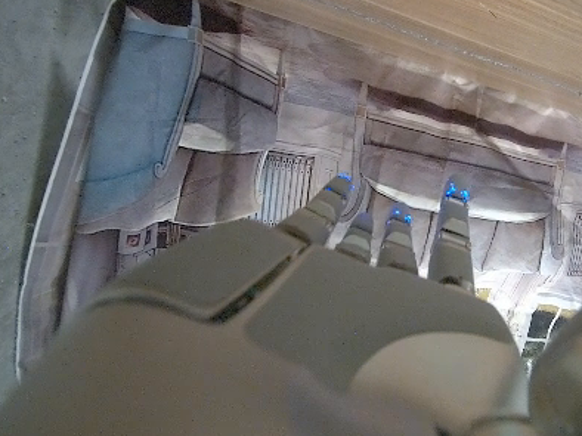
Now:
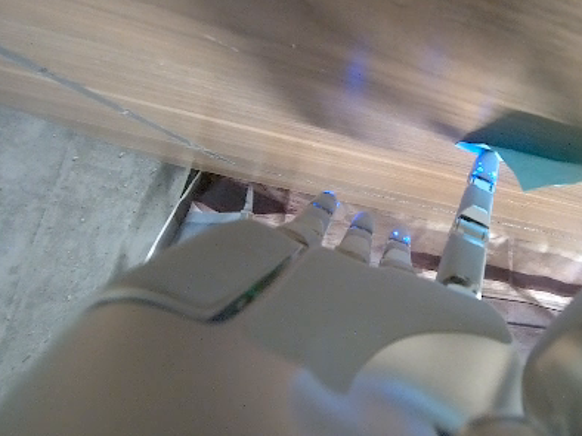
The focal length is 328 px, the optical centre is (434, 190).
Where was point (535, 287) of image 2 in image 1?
[498, 135]
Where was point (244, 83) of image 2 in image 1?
out of view
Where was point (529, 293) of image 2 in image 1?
[492, 140]
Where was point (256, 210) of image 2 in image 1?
[206, 27]
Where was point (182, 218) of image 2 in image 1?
[118, 24]
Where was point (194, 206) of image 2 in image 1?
[130, 11]
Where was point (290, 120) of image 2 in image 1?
out of view
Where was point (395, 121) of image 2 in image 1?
out of view
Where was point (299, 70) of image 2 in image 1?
out of view
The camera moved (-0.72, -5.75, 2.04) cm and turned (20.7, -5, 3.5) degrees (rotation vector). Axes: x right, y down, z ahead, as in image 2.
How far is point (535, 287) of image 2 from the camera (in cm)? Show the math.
Same point in image 1: (498, 135)
Lens distortion: small, but non-square pixels can throw off triangulation
Depth by eye ≈ 80.6 cm
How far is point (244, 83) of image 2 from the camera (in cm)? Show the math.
Same point in image 1: out of view, so can't triangulate
Depth by eye ≈ 16.6 cm
